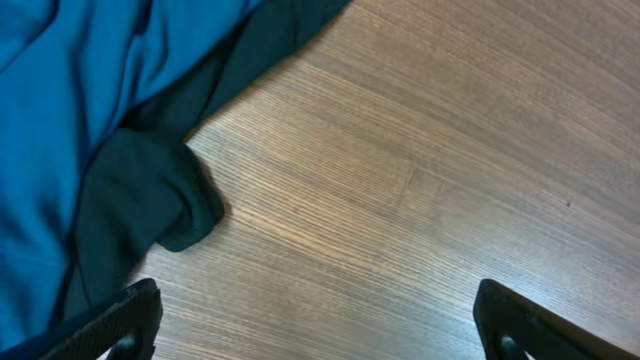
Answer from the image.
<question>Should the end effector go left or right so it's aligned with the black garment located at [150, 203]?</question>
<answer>left</answer>
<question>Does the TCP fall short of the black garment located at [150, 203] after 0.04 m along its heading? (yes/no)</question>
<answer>yes</answer>
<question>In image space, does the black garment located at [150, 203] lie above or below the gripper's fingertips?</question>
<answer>above</answer>
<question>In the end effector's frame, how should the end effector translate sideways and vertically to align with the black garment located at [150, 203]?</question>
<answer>0.100 m to the left, then 0.024 m down</answer>
